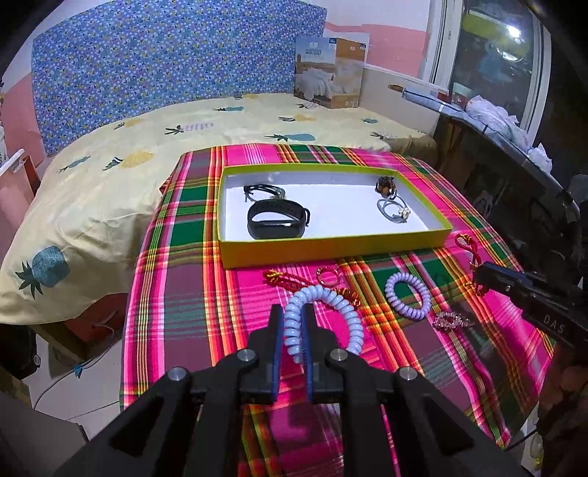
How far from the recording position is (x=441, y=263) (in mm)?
240

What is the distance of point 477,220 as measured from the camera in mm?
336

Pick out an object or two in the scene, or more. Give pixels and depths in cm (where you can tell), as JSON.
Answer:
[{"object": "pineapple sheet", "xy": [110, 176], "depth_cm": 44.1}, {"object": "red-gold chain", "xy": [289, 281]}, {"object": "black band", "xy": [276, 220]}, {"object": "cardboard box", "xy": [330, 73], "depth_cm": 107.1}, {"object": "dark cord", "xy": [266, 188]}, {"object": "pale blue spiral bracelet", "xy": [345, 311]}]

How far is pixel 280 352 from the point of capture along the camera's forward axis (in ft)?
0.279

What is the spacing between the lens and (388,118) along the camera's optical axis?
1.233 metres

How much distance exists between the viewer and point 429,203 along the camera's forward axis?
0.911ft

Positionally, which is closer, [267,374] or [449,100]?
[267,374]

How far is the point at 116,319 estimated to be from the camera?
1.807ft

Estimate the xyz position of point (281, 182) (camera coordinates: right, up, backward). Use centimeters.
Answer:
(-1.3, 9.9, -31.3)

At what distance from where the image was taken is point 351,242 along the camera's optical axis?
20.8 centimetres

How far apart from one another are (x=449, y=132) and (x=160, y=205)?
3.548ft

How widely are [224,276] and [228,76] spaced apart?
145.6cm

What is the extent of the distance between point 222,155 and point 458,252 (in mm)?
425

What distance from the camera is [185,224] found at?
0.239 m

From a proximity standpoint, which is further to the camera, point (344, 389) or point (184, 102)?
point (184, 102)

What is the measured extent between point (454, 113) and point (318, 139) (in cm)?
47.2

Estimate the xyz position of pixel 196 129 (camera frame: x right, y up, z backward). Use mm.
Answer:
(-369, 477, -732)

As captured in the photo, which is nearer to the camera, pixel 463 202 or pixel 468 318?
pixel 468 318
